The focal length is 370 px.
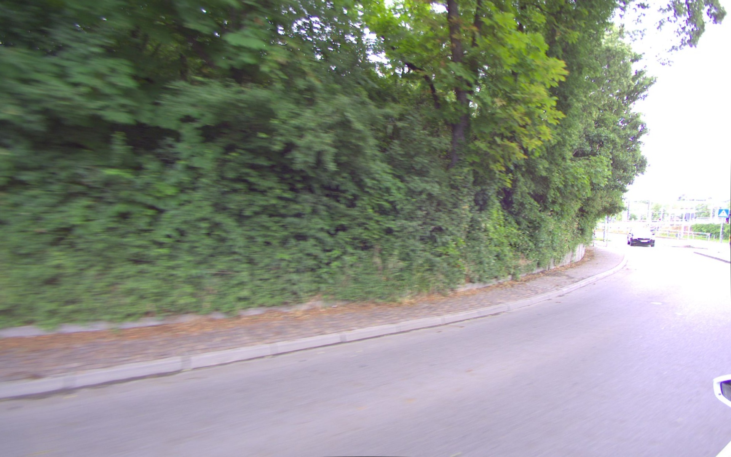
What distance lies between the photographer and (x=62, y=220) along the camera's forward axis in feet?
15.2

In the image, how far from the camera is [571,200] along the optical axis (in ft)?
45.9

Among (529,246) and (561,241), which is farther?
(561,241)

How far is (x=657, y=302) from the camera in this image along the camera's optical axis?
8151mm

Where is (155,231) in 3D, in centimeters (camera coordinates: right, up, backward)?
(-292, -1, -514)

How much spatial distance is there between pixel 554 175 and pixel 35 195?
13079mm

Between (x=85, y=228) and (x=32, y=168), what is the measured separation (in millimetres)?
937

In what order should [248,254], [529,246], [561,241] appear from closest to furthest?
[248,254] → [529,246] → [561,241]

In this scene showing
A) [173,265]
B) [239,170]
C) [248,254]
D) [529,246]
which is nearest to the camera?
[173,265]

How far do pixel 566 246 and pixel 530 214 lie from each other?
4402 mm

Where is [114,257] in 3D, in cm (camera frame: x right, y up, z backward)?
(-336, -33, -496)

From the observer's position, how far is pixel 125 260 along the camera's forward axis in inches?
199

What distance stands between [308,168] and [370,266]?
7.10 feet

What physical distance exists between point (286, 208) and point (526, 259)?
322 inches

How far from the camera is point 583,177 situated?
46.4 feet

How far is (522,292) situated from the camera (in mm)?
8593

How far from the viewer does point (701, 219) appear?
57.3m

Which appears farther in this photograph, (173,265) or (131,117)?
(173,265)

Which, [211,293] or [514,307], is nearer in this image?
[211,293]

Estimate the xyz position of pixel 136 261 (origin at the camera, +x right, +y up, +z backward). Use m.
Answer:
(-3.27, -0.40, -5.29)

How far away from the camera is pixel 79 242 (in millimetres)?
4832

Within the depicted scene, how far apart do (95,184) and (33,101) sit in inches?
44.9

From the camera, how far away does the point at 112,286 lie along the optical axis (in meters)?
4.92
